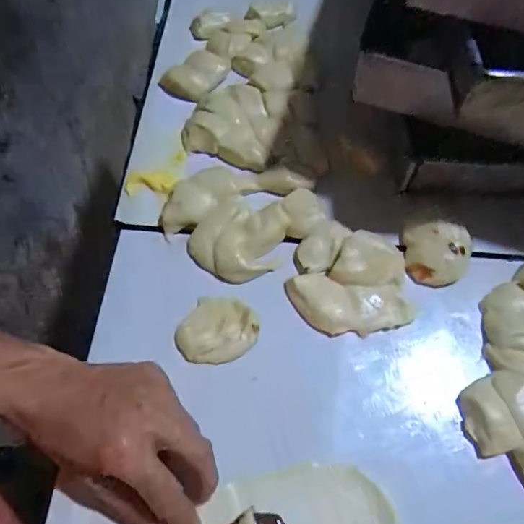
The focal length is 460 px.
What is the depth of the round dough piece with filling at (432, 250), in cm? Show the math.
Endpoints: (400, 243), (471, 243)
Actual size: about 6.3 cm
Size in pixels = 471 - 400 = 71 px
Depth = focal length * actual size / size in pixels = 460 * 6.3 / 71 = 40.8 cm
